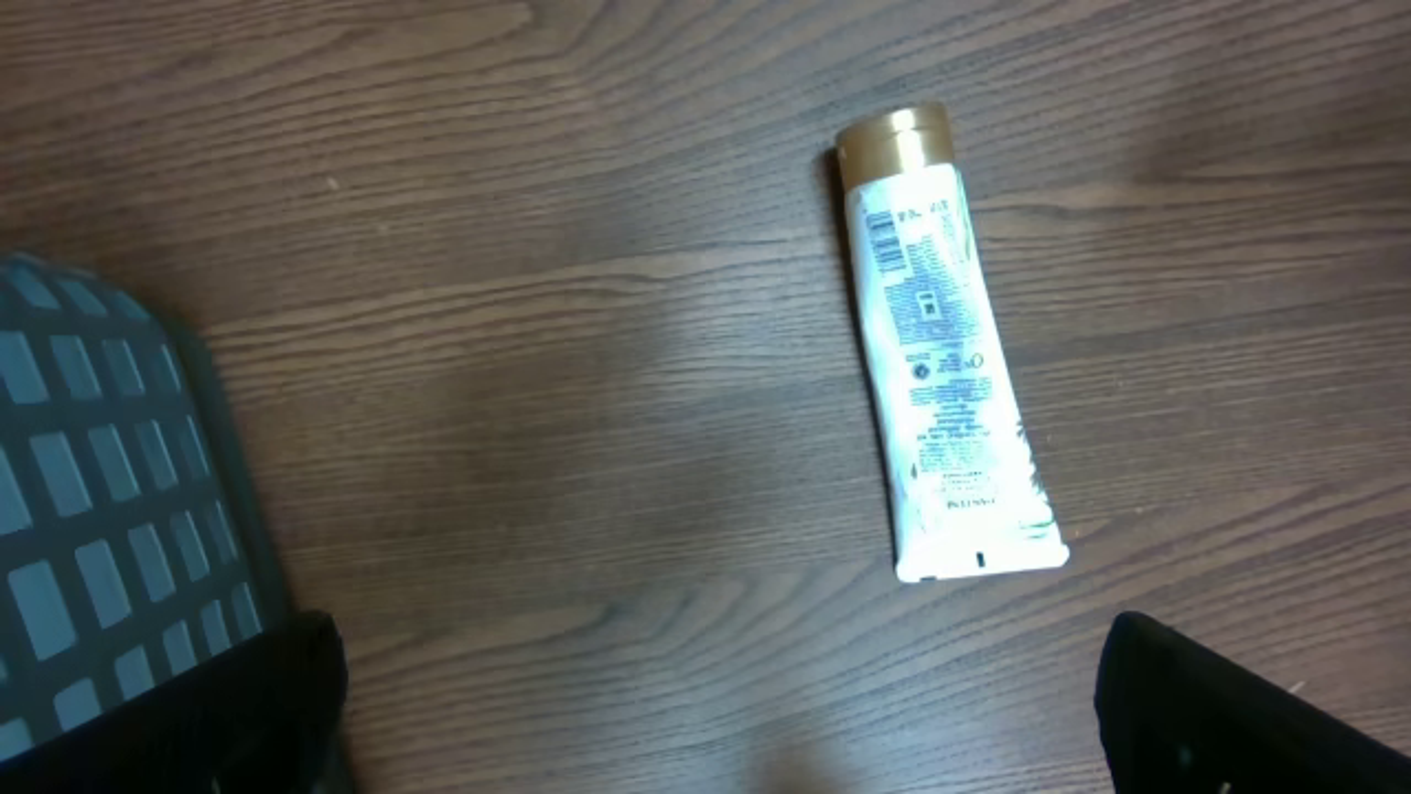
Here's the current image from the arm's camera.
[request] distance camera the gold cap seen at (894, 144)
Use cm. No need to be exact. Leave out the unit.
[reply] 29
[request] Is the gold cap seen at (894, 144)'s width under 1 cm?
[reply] no
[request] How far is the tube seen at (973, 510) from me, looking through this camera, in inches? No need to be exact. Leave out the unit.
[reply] 13
